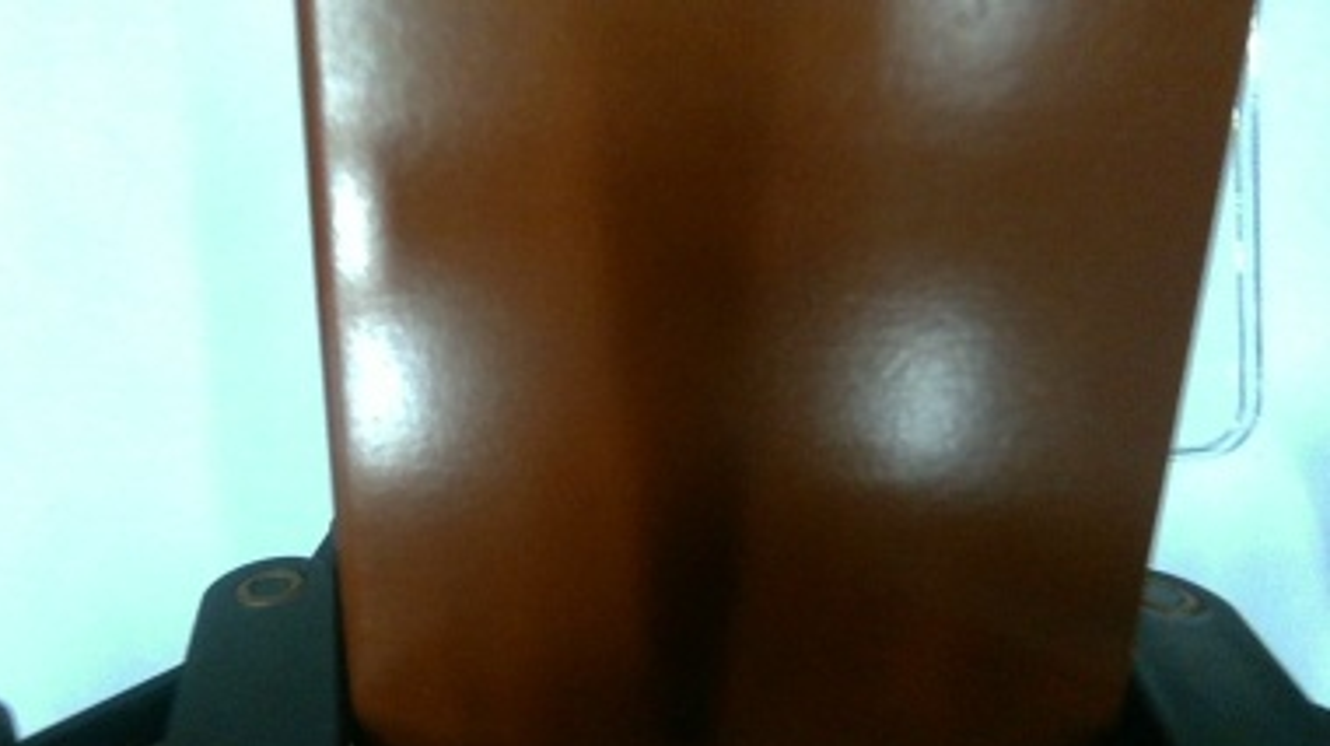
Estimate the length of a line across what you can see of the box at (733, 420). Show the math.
Real size ≈ 6.3 cm
Endpoints: (330, 420), (1174, 420)
Apparent size = 1174 - 330 = 844 px
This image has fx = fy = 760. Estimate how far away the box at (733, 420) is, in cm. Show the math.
Depth = focal length × real size / apparent size = 760 × 6.3 / 844 = 5.7 cm
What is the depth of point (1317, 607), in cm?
23.9
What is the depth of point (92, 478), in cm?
21.6
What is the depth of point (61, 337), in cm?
21.4
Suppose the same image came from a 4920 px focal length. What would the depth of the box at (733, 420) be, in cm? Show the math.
Depth = focal length × real size / apparent size = 4920 × 6.3 / 844 = 36.7 cm
